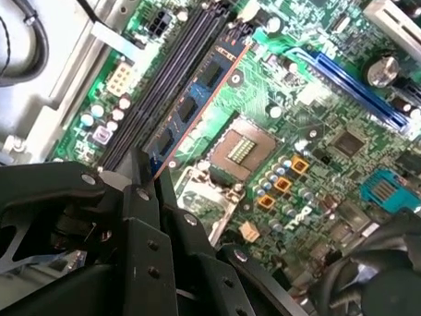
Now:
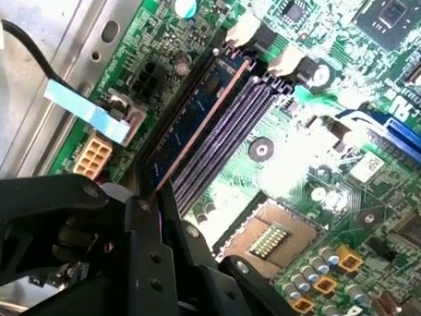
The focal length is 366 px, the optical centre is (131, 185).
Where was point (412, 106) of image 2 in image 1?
[337, 48]
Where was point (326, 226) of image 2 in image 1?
[282, 139]
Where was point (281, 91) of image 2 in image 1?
[246, 33]
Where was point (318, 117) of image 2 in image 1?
[274, 55]
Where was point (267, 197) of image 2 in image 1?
[239, 114]
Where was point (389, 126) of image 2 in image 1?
[320, 60]
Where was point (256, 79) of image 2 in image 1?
[230, 26]
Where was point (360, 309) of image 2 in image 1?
[310, 209]
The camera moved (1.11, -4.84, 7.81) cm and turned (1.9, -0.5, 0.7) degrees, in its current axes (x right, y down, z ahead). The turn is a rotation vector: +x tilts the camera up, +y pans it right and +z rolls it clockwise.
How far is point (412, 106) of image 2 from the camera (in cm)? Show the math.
In image 1: (337, 48)
Lens distortion: small
Without the rotation = (337, 48) rotated by (-1.9, 0.5, -0.7) degrees = (337, 59)
Disparity in x = 337 - 412 = -75 px
Pixels from centre = 337 - 131 = 206 px
Depth = (focal length * move right - pixels from centre * move ahead) / disparity = (366 * 1.11 - 206 * 7.81) / (-75) = (406.26 - 1608.86) / (-75) = -1202.6 / (-75) = 16.0 cm
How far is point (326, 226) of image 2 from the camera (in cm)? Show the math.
In image 1: (282, 139)
Lens distortion: small
Without the rotation = (282, 139) rotated by (-1.9, 0.5, -0.7) degrees = (285, 149)
Disparity in y = 149 - 226 = -77 px
Pixels from centre = 149 - 185 = -36 px
Depth = (focal length * move down - pixels from centre * move ahead) / disparity = (366 * (-4.84) - (-36) * 7.81) / (-77) = (-1771.44 - (-281.16)) / (-77) = -1490.28 / (-77) = 19.4 cm
